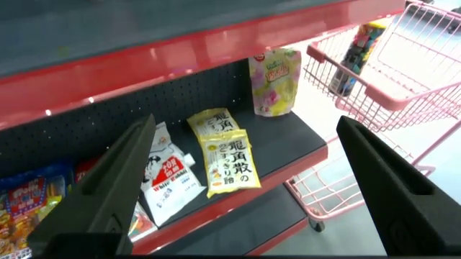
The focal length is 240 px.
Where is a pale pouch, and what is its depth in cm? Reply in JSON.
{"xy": [275, 80], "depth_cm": 69.8}
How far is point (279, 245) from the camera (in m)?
0.965
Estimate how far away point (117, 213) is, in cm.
8.2
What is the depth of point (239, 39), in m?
0.273
